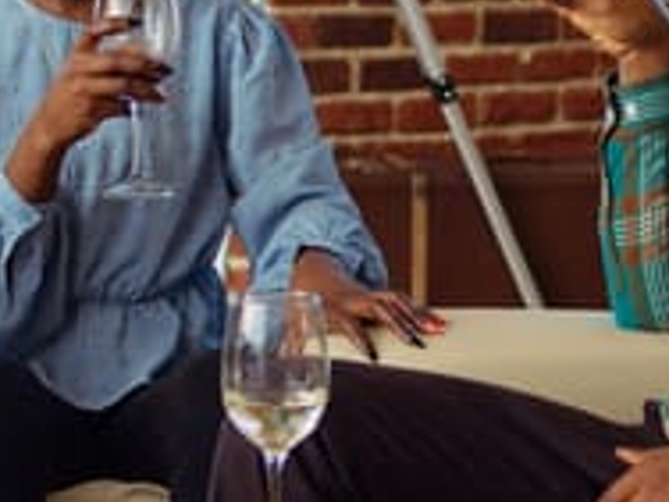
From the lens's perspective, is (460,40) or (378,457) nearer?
(378,457)

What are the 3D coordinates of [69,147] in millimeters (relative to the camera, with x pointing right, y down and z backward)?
(-264, -103, -3328)

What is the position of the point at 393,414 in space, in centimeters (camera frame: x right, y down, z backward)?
(5, 15, -296)

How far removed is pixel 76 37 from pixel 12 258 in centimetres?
27

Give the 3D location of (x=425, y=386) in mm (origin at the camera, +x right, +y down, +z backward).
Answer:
(82, 121, -2994)

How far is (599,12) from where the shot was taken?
311cm

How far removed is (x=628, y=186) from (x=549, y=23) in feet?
8.65

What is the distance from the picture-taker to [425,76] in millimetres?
5184

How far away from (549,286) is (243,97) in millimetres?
1719

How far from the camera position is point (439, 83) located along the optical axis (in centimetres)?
506

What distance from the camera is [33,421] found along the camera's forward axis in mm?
3268

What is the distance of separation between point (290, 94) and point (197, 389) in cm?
42

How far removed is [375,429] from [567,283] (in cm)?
230

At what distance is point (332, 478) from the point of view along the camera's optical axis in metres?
2.93

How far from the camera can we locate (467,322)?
11.2ft

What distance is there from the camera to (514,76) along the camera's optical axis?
5.82m

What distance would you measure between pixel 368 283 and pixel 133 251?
10.3 inches

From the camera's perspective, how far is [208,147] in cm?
357

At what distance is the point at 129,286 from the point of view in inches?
137

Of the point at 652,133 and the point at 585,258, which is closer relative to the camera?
the point at 652,133
